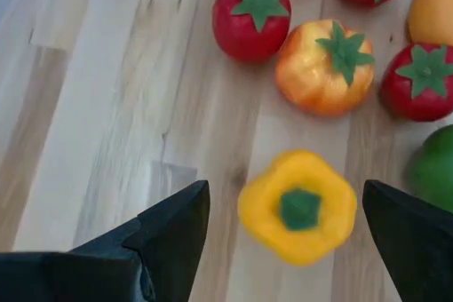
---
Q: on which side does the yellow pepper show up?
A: Right
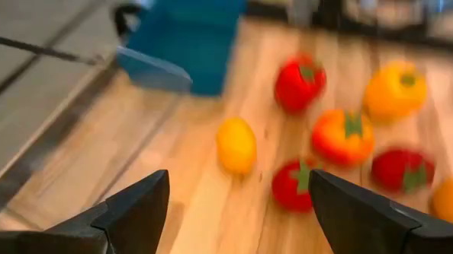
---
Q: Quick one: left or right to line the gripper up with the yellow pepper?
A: Right
